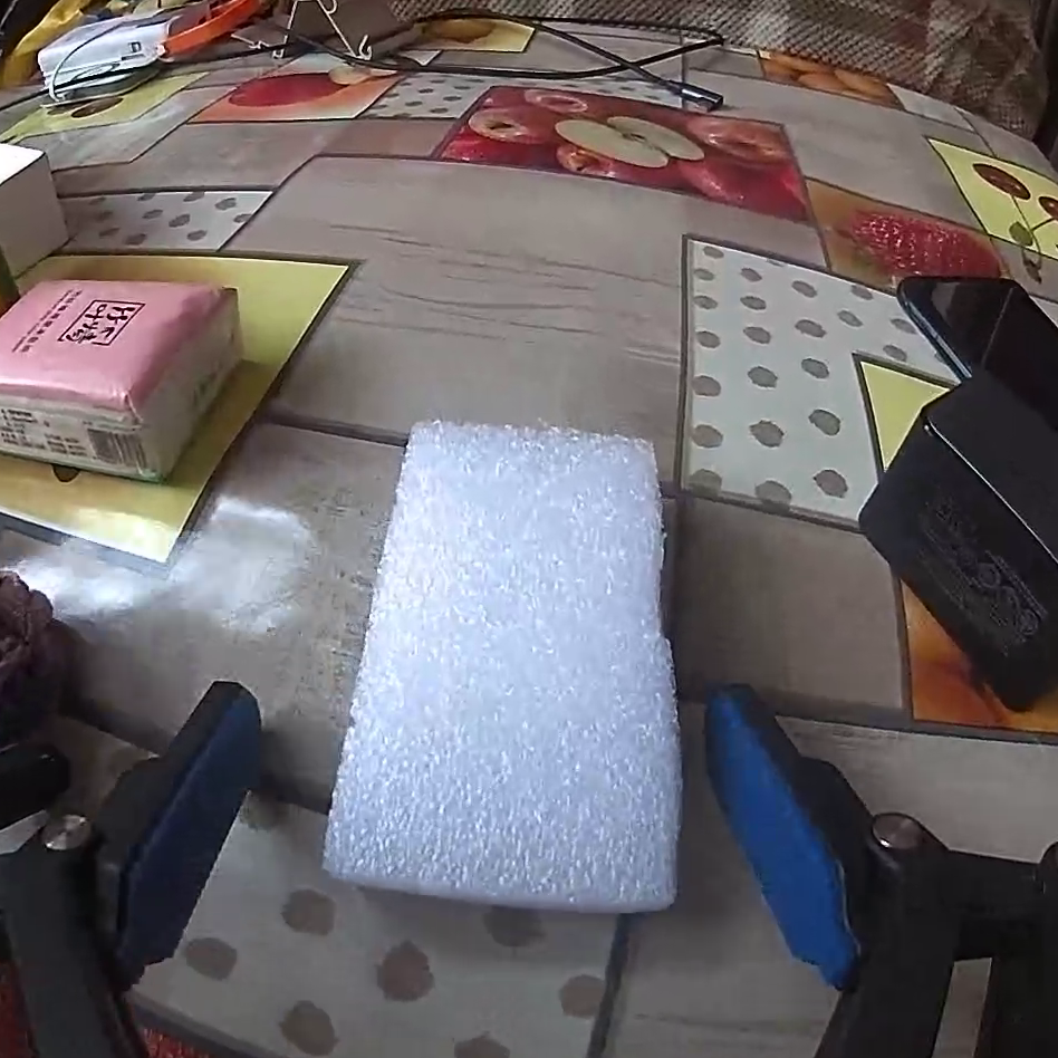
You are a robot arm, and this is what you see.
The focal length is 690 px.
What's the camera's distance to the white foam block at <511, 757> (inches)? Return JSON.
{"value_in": 3.7}
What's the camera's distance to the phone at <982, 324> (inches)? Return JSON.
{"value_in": 7.4}
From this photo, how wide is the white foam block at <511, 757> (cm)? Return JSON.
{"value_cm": 4.8}
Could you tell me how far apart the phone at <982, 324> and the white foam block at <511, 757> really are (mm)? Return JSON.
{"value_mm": 217}
